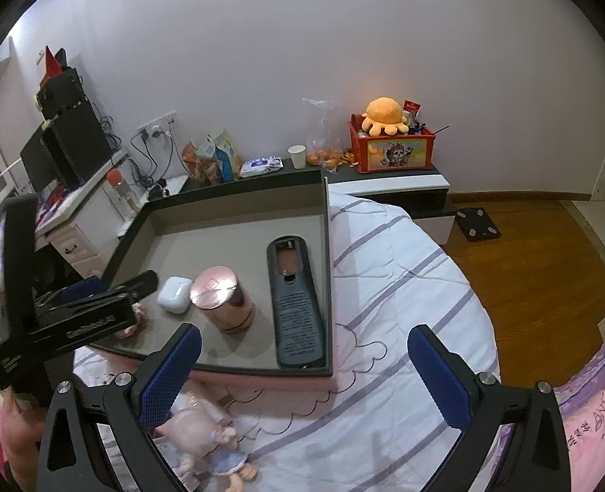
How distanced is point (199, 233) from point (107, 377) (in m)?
0.24

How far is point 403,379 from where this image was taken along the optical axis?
0.554 feet

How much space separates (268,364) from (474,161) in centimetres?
150.0

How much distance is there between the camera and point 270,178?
307 mm

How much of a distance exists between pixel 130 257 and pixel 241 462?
0.30 meters

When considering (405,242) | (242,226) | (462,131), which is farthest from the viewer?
(462,131)

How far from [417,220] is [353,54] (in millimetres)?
760

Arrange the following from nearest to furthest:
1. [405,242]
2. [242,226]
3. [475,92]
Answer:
[405,242], [242,226], [475,92]

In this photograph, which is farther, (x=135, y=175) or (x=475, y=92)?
(x=135, y=175)

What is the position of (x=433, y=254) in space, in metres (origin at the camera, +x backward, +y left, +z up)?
(-0.248, -0.145, -0.008)

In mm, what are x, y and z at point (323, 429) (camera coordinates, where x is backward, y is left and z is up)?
(-153, -16, -142)

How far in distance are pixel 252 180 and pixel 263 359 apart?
0.22 m

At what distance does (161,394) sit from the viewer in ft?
0.22

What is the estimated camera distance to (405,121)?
0.87 metres

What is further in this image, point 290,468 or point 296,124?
point 296,124

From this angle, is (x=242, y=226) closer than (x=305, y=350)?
No

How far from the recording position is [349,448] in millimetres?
138

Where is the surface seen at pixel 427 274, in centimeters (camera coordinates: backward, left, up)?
(-23.2, -12.9, -2.8)

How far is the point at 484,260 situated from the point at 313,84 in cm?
116.9

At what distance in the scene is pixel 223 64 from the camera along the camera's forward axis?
805mm

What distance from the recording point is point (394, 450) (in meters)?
0.13

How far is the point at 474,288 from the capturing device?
0.93 meters

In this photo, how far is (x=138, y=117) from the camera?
0.92 m
